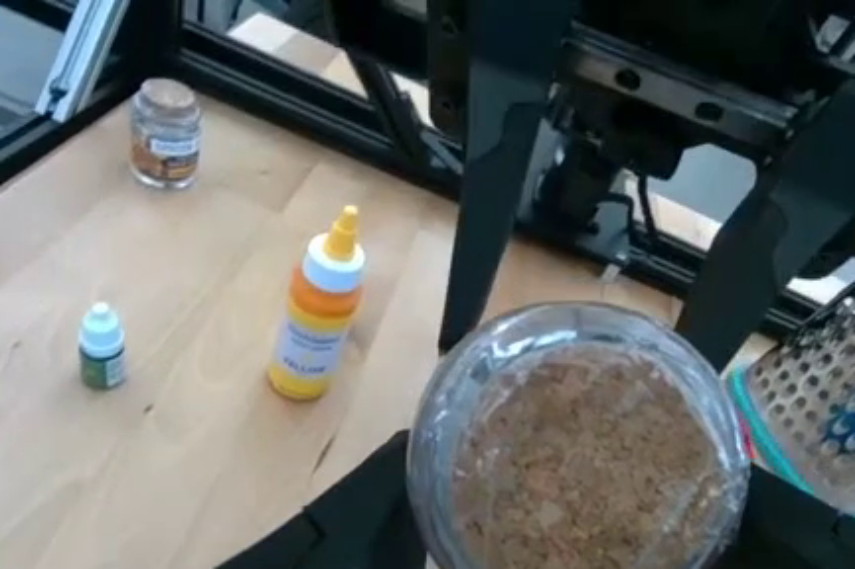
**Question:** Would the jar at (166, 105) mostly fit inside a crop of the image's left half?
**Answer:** yes

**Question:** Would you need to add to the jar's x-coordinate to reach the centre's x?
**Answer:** yes

